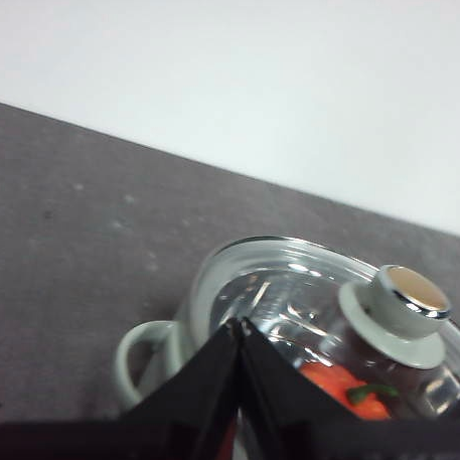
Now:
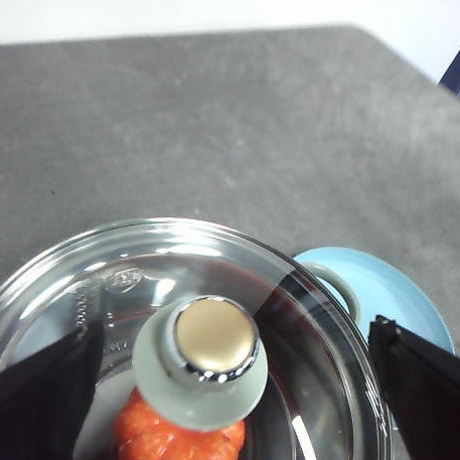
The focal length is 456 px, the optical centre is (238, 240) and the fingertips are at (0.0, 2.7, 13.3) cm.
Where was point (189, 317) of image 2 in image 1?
[397, 272]
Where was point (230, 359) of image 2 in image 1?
[429, 304]
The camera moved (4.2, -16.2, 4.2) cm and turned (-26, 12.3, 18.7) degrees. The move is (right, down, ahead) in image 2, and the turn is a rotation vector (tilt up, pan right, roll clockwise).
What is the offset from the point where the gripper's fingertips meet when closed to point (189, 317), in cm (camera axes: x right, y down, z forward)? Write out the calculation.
Match in image 1: (397, 272)
Lens distortion: small
Without the rotation = (397, 272) rotated by (26, -12.3, -18.7) degrees = (270, 22)
Shift in y = 22 − 317 = -295 px
Pixels from centre = 22 − 240 = -218 px
Depth = (focal length × move down − pixels from centre × move ahead) ÷ shift = (456 × (-16.2) − (-218) × 4.2) ÷ (-295) = (-7387.2 − (-915.6)) ÷ (-295) = -6471.6 ÷ (-295) = 21.9 cm
Right of the camera = (x − centre x) × depth ÷ focal length = (189 − 238) × 21.9 ÷ 456 = -2.4 cm
Down from the camera = (y − centre y) × depth ÷ focal length = (317 − 240) × 21.9 ÷ 456 = 3.7 cm
From the fingertips = (right, down, depth) − fingertips = (-2.4, 3.7, 21.9) − (0.0, 2.7, 13.3) = (-2.4, 1.0, 8.6) cm
If I closed now, would that point be between the fingertips? no
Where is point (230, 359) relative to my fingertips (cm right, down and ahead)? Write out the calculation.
Match in image 1: (429, 304)
Lens distortion: small
Without the rotation = (429, 304) rotated by (26, -12.3, -18.7) degrees = (307, 47)
Shift in y = 47 − 359 = -312 px
Pixels from centre = 47 − 240 = -193 px
Depth = (focal length × move down − pixels from centre × move ahead) ÷ shift = (456 × (-16.2) − (-193) × 4.2) ÷ (-312) = (-7387.2 − (-810.6)) ÷ (-312) = -6576.6 ÷ (-312) = 21.1 cm
Right of the camera = (x − centre x) × depth ÷ focal length = (230 − 238) × 21.1 ÷ 456 = -0.4 cm
Down from the camera = (y − centre y) × depth ÷ focal length = (359 − 240) × 21.1 ÷ 456 = 5.5 cm
From the fingertips = (right, down, depth) − fingertips = (-0.4, 5.5, 21.1) − (0.0, 2.7, 13.3) = (-0.4, 2.8, 7.8) cm
If I closed now, would that point be between the fingertips? no
